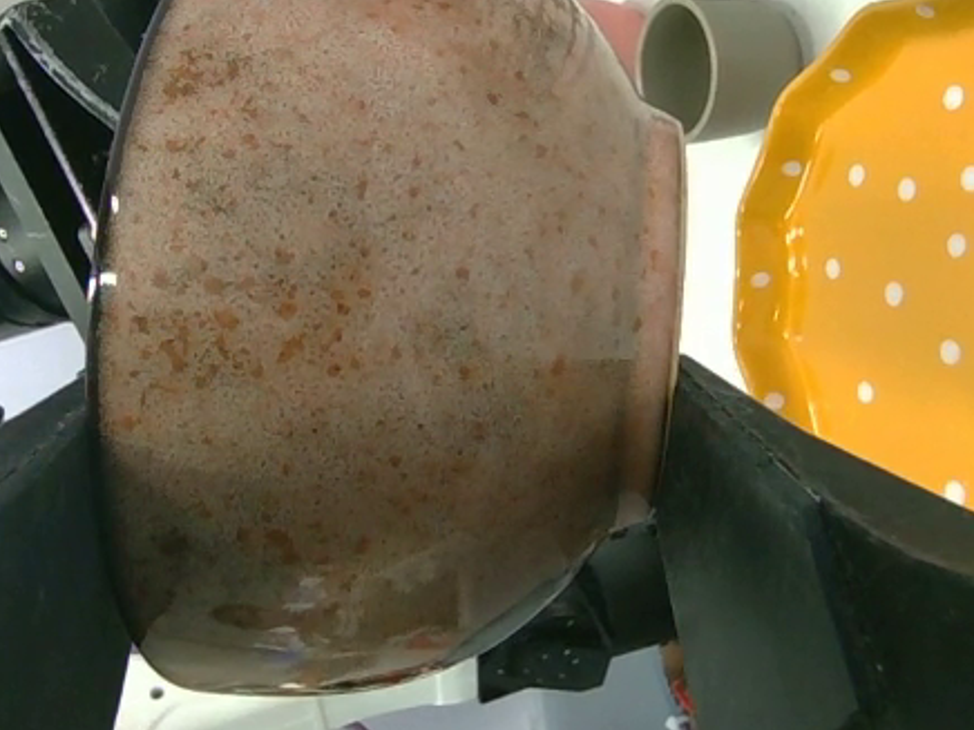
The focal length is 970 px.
Would turning the camera left swing it toward or away from the grey-green cup?
[A] toward [B] away from
-> [B]
To slide the grey-green cup away from the centre of the photo, which side of it should you push on, left or right?
[A] left [B] right
-> [A]
